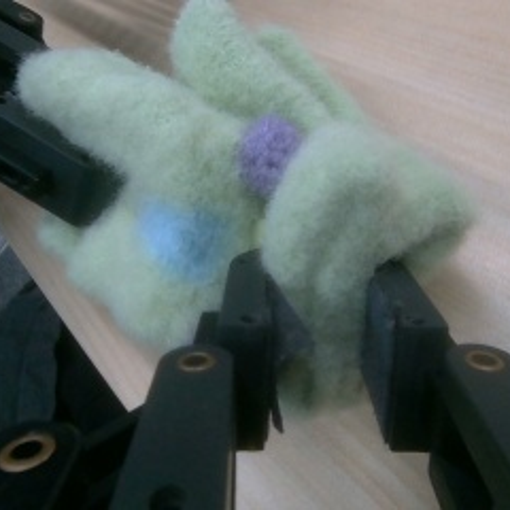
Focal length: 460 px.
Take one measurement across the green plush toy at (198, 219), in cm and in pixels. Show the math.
Actual span ≈ 8.9 cm
Endpoints: (114, 313), (327, 76)
Span in pixels = sqrt((327 - 114)^2 + (313 - 76)^2) = 319 px
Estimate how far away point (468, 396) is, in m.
0.06
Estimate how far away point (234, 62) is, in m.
0.10
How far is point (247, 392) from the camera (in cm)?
7.2
